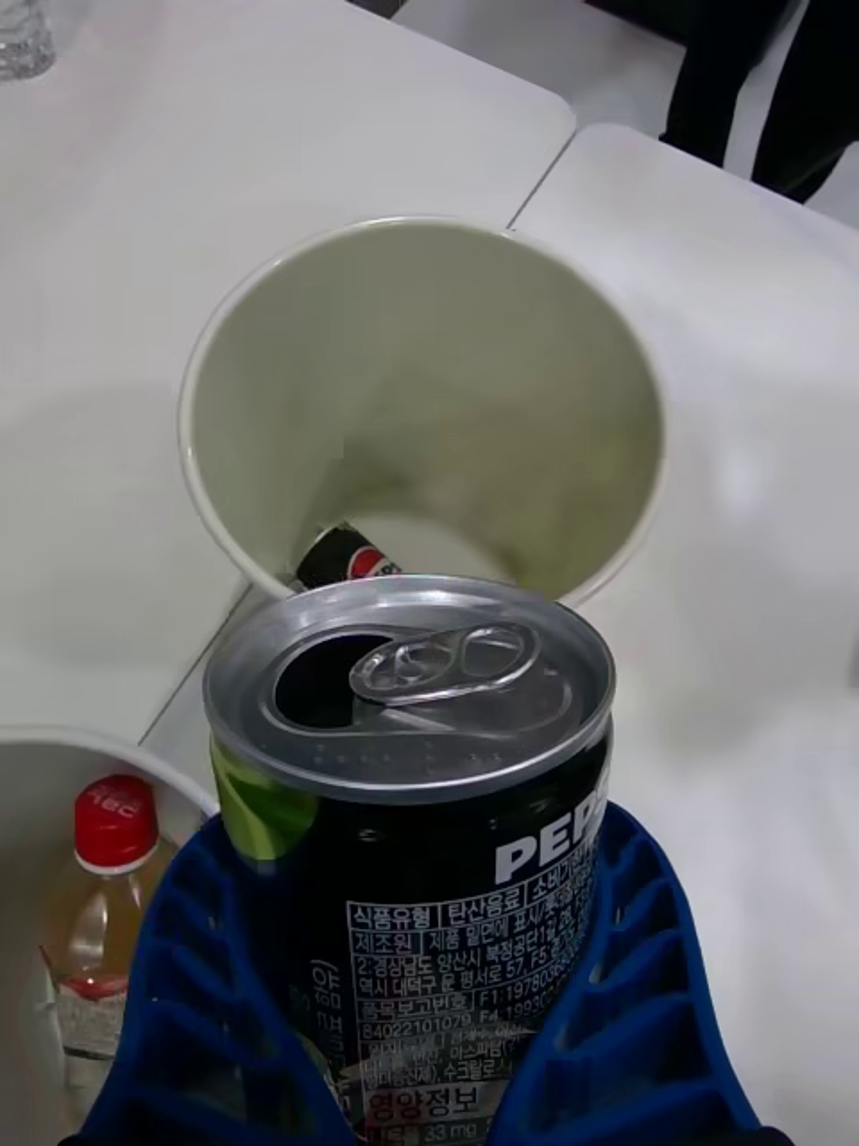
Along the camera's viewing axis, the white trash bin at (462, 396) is 0.423 metres out.
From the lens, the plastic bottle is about 0.285 metres away.
